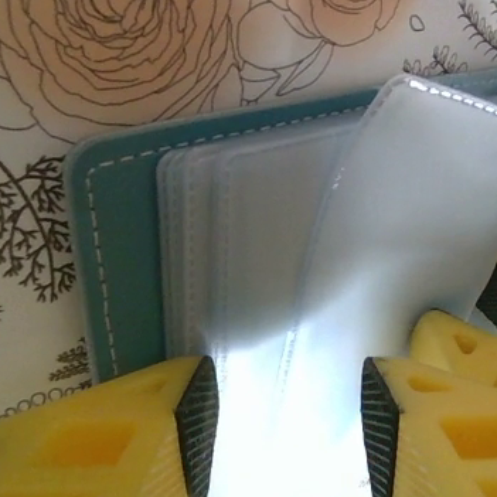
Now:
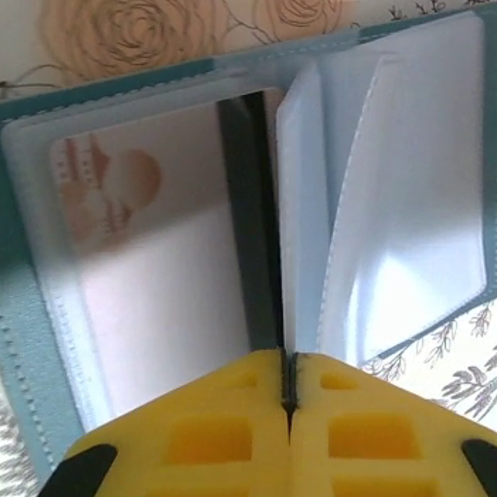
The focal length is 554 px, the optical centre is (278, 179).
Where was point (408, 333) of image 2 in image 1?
hidden
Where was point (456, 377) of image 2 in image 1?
hidden
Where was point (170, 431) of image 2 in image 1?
on the gripper
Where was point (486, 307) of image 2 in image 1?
out of view
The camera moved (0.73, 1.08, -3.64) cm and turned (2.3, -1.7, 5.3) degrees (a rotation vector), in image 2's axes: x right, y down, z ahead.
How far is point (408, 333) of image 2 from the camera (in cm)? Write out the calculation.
Same point in image 1: hidden, so can't triangulate
Depth ≈ 17.6 cm
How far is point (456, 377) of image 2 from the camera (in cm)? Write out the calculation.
Same point in image 1: hidden, so can't triangulate
Depth ≈ 22.0 cm
